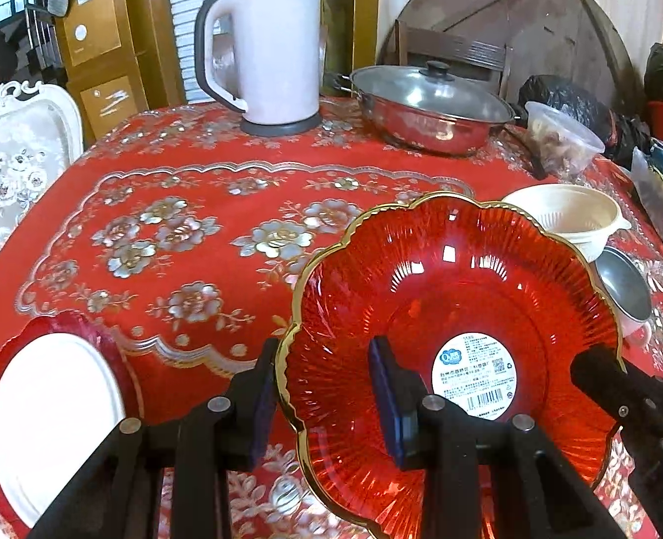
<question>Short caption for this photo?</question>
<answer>Gripper at a cluttered dining table</answer>
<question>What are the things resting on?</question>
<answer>A table with a red floral cloth</answer>
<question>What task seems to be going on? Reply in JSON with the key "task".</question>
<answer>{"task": "handling a red gold-rimmed dish"}</answer>
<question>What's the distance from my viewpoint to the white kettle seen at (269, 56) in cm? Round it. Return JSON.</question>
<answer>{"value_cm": 35}</answer>
